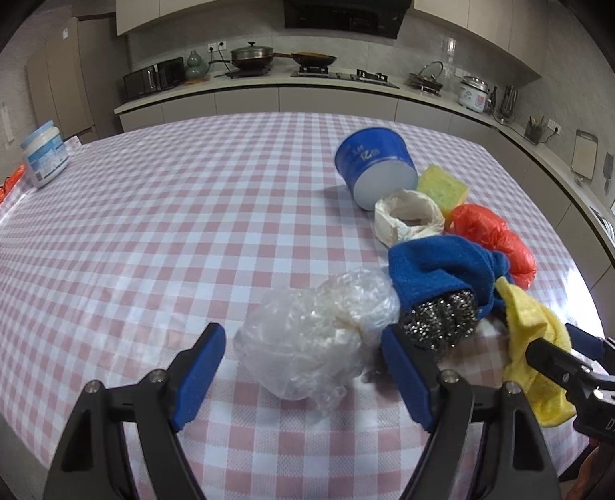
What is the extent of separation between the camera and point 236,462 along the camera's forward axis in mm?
102

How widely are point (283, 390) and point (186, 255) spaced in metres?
0.159

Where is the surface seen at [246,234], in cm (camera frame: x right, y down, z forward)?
(-5.9, -1.5, 23.0)

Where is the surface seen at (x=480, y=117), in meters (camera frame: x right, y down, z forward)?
(1.288, -1.002, 1.292)

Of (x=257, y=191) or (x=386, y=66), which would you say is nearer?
(x=257, y=191)

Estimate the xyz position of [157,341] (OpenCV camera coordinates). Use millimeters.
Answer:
(-114, 69, 152)

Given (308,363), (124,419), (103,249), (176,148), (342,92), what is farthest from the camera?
(342,92)

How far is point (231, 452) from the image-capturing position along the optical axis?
0.106 metres

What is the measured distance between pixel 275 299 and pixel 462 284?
0.114 metres

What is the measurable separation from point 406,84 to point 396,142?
6.464ft

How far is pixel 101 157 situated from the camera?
404 millimetres

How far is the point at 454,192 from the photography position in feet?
0.868

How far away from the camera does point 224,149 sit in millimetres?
364

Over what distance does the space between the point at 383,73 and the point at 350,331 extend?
2.240m

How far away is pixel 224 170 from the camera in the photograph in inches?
12.37

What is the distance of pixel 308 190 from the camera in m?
0.285

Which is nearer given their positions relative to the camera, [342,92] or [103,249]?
[103,249]

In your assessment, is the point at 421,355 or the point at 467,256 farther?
the point at 467,256

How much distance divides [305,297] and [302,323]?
0.045 feet

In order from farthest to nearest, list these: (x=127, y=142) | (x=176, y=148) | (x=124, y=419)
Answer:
1. (x=127, y=142)
2. (x=176, y=148)
3. (x=124, y=419)

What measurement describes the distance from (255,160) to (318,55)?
5.338 ft

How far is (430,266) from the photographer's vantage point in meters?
0.159

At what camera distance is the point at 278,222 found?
0.244 m
